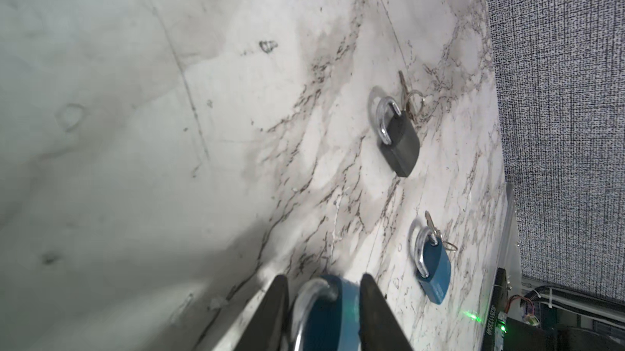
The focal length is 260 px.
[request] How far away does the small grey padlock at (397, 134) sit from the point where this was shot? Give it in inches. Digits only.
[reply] 6.4
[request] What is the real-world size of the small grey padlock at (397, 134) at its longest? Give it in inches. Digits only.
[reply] 1.9
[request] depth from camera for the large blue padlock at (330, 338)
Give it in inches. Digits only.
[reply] 3.8
